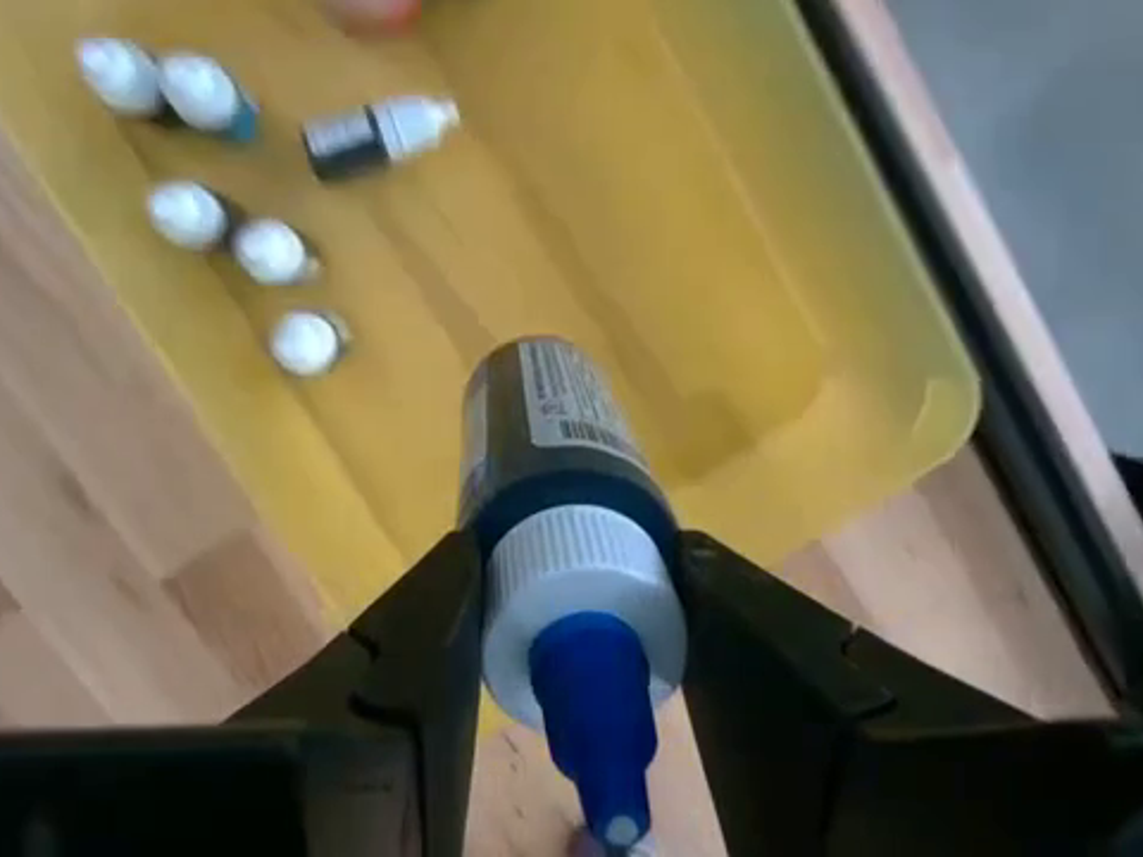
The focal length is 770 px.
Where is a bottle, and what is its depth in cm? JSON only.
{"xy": [367, 139], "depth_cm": 23.9}
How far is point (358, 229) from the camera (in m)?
0.262
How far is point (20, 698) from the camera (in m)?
0.287
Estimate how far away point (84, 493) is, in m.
0.276
